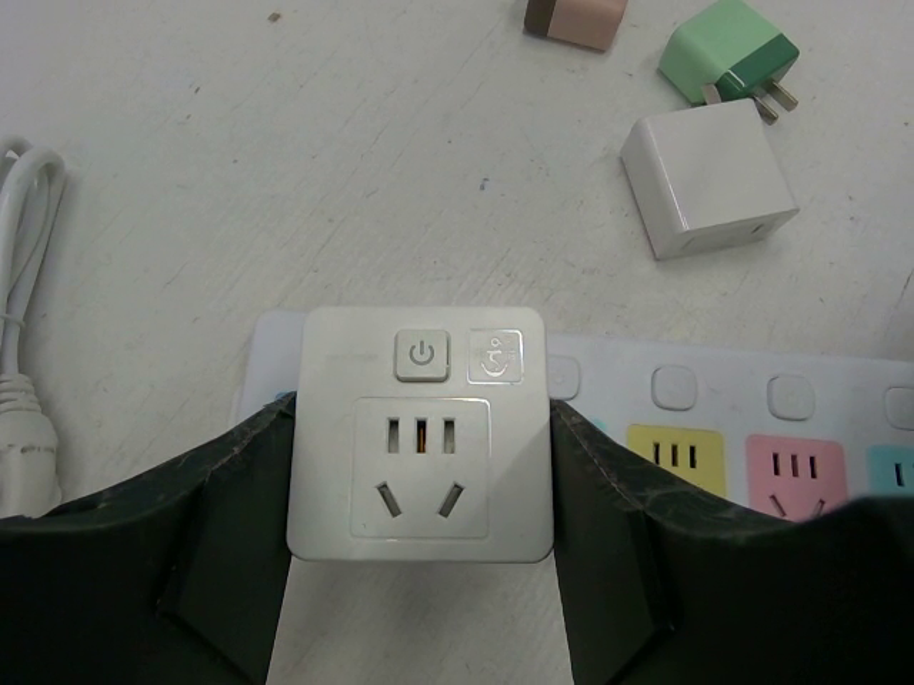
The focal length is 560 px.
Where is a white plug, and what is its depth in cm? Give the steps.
Position in the image: (420, 464)
Edges: (296, 435), (549, 435)
Apparent size = 549 - 296 = 253 px
True size ≈ 5.7 cm
Distance from the camera = focal length × true size / apparent size = 560 × 5.7 / 253 = 12.6 cm
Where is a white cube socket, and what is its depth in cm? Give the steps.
Position in the image: (709, 186)
Edges: (685, 110), (730, 245)
Apparent size = √((730 - 685)² + (245 - 110)²) = 142 px
True size ≈ 6.1 cm
Distance from the camera = focal length × true size / apparent size = 560 × 6.1 / 142 = 24.1 cm
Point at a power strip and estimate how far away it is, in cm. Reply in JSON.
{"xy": [789, 435], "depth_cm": 19.7}
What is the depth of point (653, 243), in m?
0.25
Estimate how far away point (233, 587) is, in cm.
9.6
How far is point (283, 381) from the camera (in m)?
0.21
